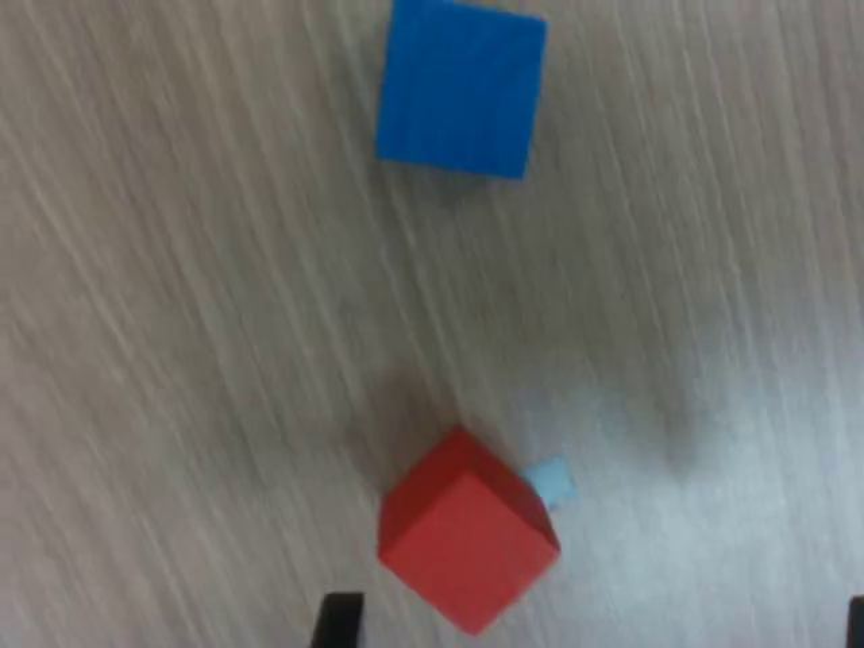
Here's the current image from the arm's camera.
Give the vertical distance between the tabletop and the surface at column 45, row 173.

Its height is 0.0cm.

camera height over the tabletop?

It's 16.6cm up.

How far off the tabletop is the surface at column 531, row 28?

It's 2.6cm up.

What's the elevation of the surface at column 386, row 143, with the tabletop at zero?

It's 2.6cm up.

